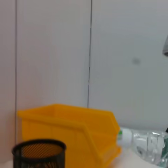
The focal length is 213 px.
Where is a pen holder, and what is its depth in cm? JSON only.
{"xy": [39, 152], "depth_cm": 37.6}
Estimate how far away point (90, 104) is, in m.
0.893
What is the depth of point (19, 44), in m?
0.525
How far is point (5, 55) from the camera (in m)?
0.489
